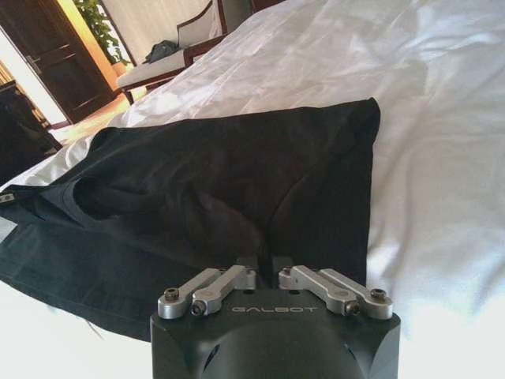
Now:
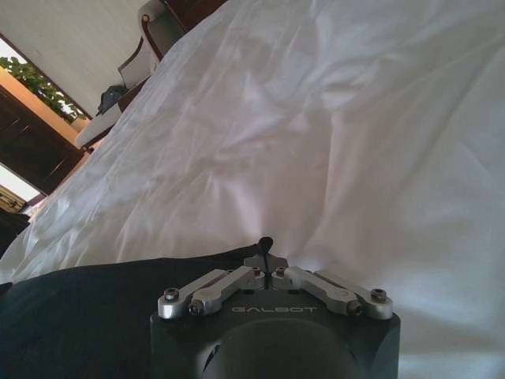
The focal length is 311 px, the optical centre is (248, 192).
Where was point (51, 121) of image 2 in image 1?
[96, 57]
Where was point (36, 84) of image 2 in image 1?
[92, 17]
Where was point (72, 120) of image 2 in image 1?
[114, 62]
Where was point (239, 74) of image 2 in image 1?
[343, 35]
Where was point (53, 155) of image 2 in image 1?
[88, 89]
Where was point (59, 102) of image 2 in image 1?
[107, 41]
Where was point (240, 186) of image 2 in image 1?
[352, 91]
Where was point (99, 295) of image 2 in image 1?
[245, 128]
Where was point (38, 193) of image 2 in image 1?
[64, 119]
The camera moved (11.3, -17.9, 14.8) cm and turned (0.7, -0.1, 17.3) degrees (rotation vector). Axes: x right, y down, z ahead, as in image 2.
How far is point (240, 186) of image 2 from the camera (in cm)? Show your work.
Match in image 1: (352, 91)
Lens distortion: small
With the camera's turn undone = (352, 91) rotated by (-0.7, 0.1, -17.3) degrees = (318, 69)
Disparity in y = 69 - 186 = -117 px
Pixels from centre = 69 - 192 = -123 px
Depth = (focal length * move down - pixels from centre * move ahead) / disparity = (311 * (-17.9) - (-123) * 14.8) / (-117) = (-5566.9 - (-1820.4)) / (-117) = -3746.5 / (-117) = 32.0 cm
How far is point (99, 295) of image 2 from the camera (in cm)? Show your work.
Match in image 1: (245, 128)
Lens distortion: small
With the camera's turn undone = (245, 128) rotated by (-0.7, 0.1, -17.3) degrees = (227, 136)
Disparity in y = 136 - 295 = -159 px
Pixels from centre = 136 - 192 = -56 px
Depth = (focal length * move down - pixels from centre * move ahead) / disparity = (311 * (-17.9) - (-56) * 14.8) / (-159) = (-5566.9 - (-828.8)) / (-159) = -4738.1 / (-159) = 29.8 cm
